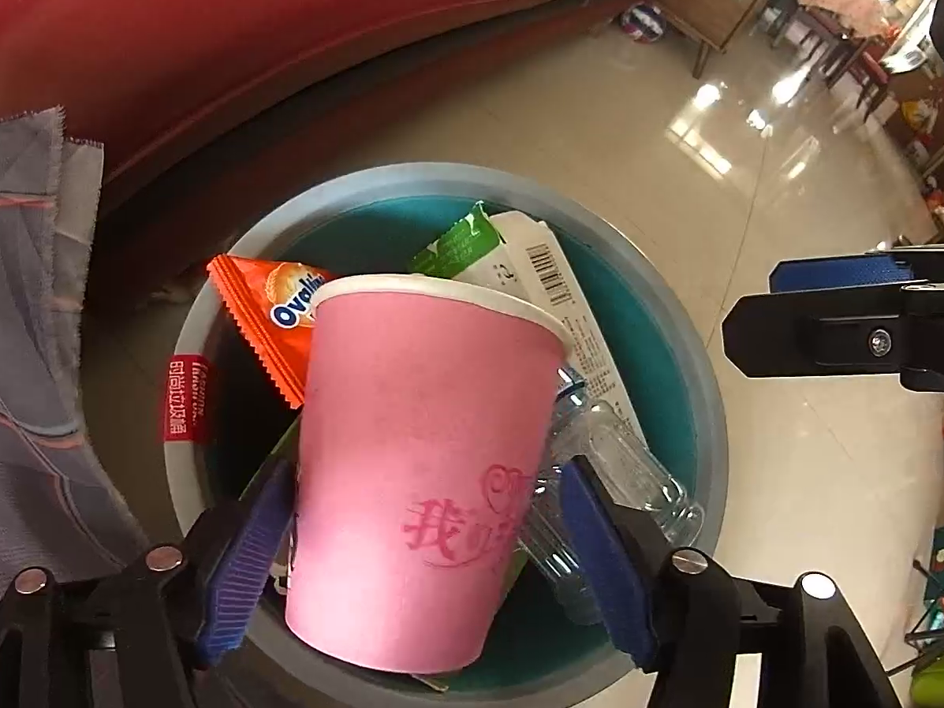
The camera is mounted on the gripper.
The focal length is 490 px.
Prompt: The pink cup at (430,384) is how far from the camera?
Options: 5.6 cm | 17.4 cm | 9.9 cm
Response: 9.9 cm

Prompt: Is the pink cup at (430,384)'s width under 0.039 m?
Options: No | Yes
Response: No

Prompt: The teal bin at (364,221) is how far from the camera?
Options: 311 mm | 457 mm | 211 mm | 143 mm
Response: 211 mm

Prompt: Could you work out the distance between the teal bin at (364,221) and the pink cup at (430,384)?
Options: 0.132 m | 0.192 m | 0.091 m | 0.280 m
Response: 0.132 m

